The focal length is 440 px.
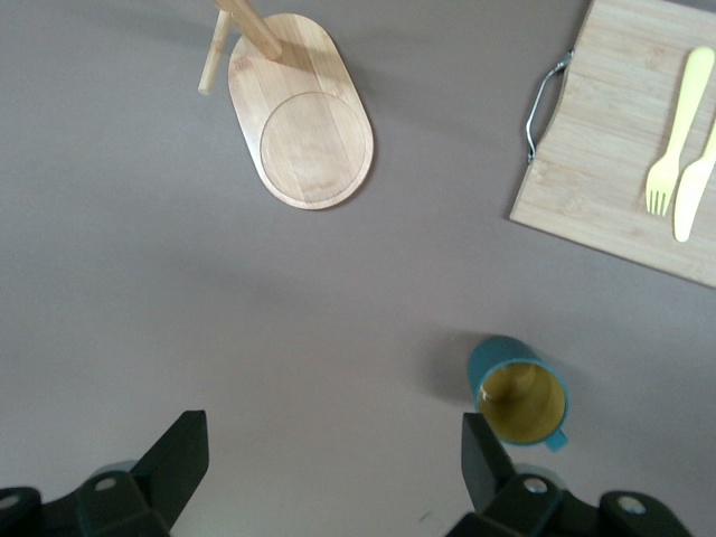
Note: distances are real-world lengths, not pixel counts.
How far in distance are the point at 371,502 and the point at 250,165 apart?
1.402ft

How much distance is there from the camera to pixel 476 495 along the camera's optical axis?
131 mm

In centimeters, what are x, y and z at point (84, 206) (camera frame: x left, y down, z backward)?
(34.7, -8.4, -53.9)

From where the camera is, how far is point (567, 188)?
0.439 m

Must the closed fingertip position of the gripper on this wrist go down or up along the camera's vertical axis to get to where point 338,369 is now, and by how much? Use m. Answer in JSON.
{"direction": "down", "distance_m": 0.051}

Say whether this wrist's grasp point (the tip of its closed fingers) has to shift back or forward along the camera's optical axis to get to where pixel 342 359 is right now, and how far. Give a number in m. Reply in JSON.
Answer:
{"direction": "forward", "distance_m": 0.344}

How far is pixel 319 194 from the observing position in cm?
48.3

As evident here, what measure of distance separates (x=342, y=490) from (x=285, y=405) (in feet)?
0.409

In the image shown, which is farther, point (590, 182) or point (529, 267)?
point (529, 267)

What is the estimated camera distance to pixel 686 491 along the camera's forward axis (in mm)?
466

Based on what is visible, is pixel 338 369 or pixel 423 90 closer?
pixel 423 90

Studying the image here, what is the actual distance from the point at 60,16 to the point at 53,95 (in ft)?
0.306

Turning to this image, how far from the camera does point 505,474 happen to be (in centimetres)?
11.4

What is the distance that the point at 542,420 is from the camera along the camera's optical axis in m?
0.411

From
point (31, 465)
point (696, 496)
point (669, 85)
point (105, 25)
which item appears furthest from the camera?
point (31, 465)

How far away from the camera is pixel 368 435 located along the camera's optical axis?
513 millimetres

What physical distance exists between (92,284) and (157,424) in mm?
197

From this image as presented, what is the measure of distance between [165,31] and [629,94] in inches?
20.13

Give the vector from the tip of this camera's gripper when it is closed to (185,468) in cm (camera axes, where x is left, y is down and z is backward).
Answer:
(4.4, -0.2, 3.1)

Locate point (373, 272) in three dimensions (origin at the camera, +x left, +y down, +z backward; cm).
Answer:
(-1.3, -0.1, -49.3)

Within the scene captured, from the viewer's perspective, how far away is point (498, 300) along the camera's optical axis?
47.6 centimetres

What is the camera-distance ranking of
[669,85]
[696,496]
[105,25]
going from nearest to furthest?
[669,85] < [696,496] < [105,25]

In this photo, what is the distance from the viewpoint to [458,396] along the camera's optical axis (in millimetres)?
493

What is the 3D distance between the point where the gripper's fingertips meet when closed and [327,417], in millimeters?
372

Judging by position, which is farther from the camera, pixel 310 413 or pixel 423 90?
pixel 310 413

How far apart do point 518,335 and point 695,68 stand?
1.003 ft

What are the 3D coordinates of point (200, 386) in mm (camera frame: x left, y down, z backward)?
(201, 141, -539)
